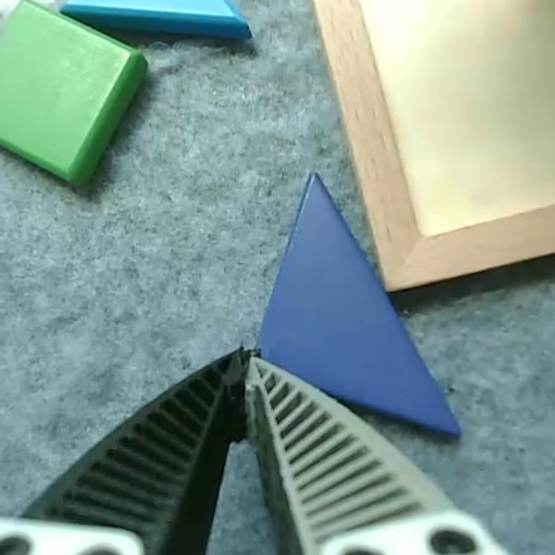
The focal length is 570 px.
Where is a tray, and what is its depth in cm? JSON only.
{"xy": [359, 108], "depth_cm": 12.8}
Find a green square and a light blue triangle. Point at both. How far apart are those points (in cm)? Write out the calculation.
Green square: pixel (50, 87), depth ≈ 13.6 cm
Light blue triangle: pixel (164, 8), depth ≈ 13.5 cm
Difference in the image plane ≈ 3.3 cm
Depth difference = 13.6 - 13.5 = 0.1 cm
Distance = sqrt(difference in the image plane^2 + depth difference^2) = sqrt(3.3^2 + 0.1^2) = 3.3 cm
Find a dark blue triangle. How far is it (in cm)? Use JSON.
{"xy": [346, 321], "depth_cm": 12.5}
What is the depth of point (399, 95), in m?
0.132
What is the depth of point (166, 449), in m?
0.098
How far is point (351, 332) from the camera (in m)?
0.124
